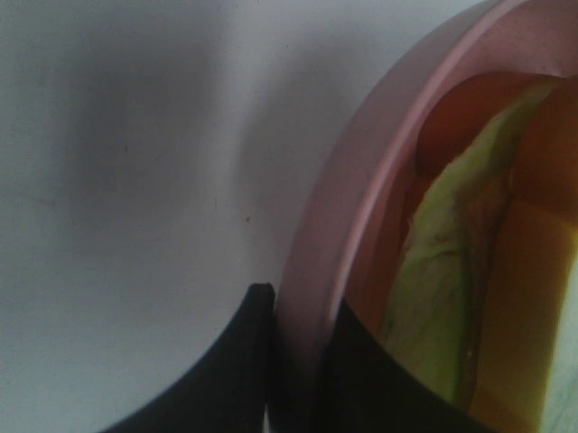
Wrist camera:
Quick one: depth of pixel (396,199)?
A: 0.13 m B: 0.08 m
A

How far does pixel (200,384) sit from pixel (396,199)?
A: 0.12 m B: 0.08 m C: 0.05 m D: 0.20 m
B

How far off is pixel (392,272) from whoever took this picture?
A: 0.13 m B: 0.09 m
A

Please tell me whether pixel (283,115) or pixel (430,300) is farther from the camera.
A: pixel (283,115) B: pixel (430,300)
A

More than 0.027 m between the camera and pixel (441,412)?
A: No B: Yes
B

